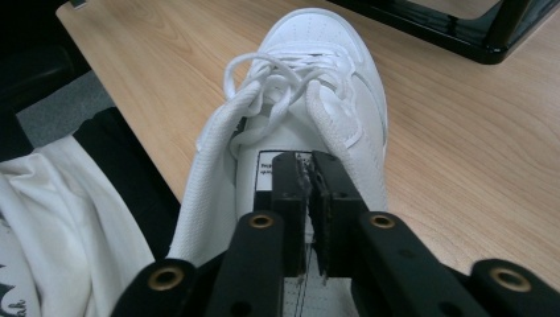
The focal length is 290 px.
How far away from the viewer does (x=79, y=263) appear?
276 mm

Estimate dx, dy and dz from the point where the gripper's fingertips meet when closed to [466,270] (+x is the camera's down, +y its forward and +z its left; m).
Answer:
(0.058, 0.051, -0.099)

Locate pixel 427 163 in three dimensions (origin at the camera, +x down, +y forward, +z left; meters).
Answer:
(0.004, 0.203, -0.105)

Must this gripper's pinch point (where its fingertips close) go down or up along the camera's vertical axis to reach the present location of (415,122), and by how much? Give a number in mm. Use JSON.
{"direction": "up", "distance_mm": 35}

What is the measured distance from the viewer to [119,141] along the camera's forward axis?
0.401m

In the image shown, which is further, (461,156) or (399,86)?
(399,86)

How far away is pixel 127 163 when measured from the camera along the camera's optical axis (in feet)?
1.247

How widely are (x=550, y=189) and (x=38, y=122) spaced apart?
5.060ft

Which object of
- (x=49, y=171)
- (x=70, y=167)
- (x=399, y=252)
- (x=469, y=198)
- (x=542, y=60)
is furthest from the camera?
(x=70, y=167)

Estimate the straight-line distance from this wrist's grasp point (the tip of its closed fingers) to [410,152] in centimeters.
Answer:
13.1

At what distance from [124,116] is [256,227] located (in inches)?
10.63

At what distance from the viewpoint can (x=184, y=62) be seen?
31.7 centimetres

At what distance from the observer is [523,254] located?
0.163 meters

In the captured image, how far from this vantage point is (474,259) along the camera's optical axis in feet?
0.544

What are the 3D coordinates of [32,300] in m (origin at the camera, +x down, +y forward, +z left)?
(0.119, 0.238, 0.206)

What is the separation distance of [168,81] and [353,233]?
0.936ft

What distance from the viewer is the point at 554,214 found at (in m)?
0.171

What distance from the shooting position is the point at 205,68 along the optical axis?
11.98 inches

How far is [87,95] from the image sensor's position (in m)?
1.205

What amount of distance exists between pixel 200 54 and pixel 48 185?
23.7cm

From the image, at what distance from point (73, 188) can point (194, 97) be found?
0.200 metres

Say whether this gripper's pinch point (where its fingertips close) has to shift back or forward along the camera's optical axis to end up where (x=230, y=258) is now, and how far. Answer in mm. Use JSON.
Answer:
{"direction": "back", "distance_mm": 54}

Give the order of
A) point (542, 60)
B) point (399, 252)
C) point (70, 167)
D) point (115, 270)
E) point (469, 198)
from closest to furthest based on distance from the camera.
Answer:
point (399, 252) < point (469, 198) < point (542, 60) < point (115, 270) < point (70, 167)

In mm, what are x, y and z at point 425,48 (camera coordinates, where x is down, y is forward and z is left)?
(-102, 264, -136)

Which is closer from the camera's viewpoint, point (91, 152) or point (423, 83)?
point (423, 83)

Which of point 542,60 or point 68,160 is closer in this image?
point 542,60
